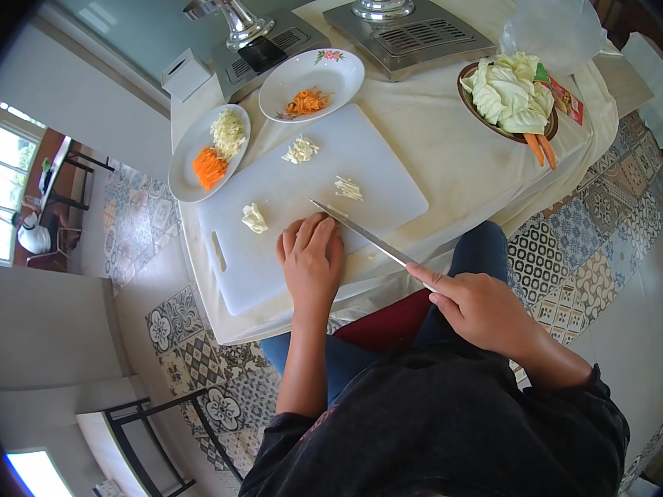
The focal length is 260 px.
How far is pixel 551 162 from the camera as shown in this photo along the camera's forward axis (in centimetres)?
22.5

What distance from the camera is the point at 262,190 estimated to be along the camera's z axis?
15.93 inches

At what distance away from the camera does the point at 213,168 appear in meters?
0.421

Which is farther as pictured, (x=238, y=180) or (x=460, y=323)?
(x=238, y=180)

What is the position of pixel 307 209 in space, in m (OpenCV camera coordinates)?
(-0.036, -0.057, 0.374)

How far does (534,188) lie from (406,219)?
0.387 metres

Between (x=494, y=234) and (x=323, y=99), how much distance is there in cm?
49.6

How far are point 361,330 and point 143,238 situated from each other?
1.821 metres

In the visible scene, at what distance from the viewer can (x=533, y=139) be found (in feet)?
0.813

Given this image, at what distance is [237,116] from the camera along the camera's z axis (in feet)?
1.450

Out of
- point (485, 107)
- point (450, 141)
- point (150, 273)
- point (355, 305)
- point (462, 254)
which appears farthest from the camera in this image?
point (150, 273)

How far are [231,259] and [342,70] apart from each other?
40.2cm

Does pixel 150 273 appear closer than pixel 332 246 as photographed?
No

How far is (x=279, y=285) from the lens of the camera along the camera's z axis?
37.5cm

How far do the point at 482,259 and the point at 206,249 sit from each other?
57.1 centimetres

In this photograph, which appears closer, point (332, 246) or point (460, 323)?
point (460, 323)

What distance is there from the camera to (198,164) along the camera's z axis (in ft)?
1.428

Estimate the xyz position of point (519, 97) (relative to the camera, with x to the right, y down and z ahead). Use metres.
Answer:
(0.263, -0.219, 0.239)

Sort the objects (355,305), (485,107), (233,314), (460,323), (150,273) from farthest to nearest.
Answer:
1. (150,273)
2. (355,305)
3. (233,314)
4. (485,107)
5. (460,323)

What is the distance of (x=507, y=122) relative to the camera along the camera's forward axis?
273 mm

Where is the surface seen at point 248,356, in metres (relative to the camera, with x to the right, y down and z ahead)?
(-0.430, 0.543, 1.166)

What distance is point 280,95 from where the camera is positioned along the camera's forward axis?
1.397ft

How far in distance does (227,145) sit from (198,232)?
0.171m
